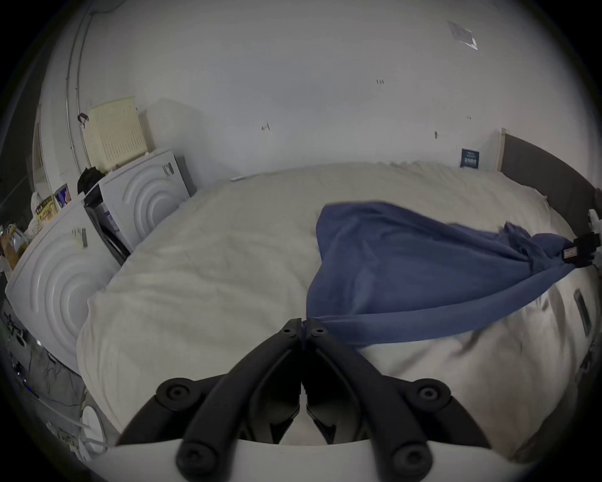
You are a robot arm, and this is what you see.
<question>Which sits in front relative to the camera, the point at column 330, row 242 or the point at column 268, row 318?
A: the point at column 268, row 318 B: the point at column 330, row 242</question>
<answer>A</answer>
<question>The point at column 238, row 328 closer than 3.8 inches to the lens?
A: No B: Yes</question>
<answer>A</answer>
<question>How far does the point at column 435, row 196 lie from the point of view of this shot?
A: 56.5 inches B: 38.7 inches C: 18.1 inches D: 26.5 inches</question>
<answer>C</answer>
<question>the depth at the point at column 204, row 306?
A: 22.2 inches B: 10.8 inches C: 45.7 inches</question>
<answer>B</answer>
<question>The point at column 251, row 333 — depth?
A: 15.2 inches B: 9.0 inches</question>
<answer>B</answer>
